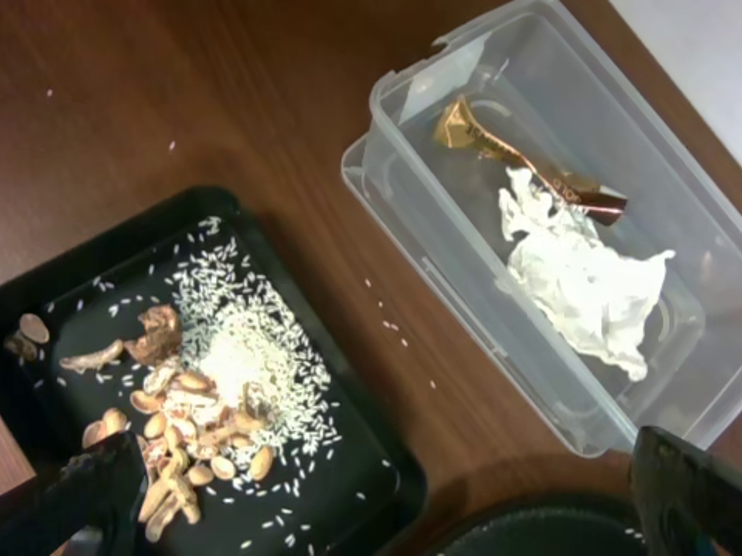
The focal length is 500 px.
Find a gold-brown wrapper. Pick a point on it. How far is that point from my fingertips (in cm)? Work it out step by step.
Where the fingertips would meet: pixel (387, 457), depth ≈ 9.5 cm
Gold-brown wrapper: pixel (461, 133), depth ≈ 42.5 cm
Forward = object depth − fingertip depth = 42.5 − 9.5 = 33.0 cm
Right of the fingertips ≈ 5.9 cm
Down from the fingertips ≈ -15.8 cm
Distance = √(forward² + right² + down²) = √(33.0² + 5.9² + (-15.8)²) = 37.1 cm
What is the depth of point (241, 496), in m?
0.340
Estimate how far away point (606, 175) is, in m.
0.441
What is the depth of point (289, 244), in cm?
39.3
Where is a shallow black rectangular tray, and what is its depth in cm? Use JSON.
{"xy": [45, 410], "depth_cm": 32.7}
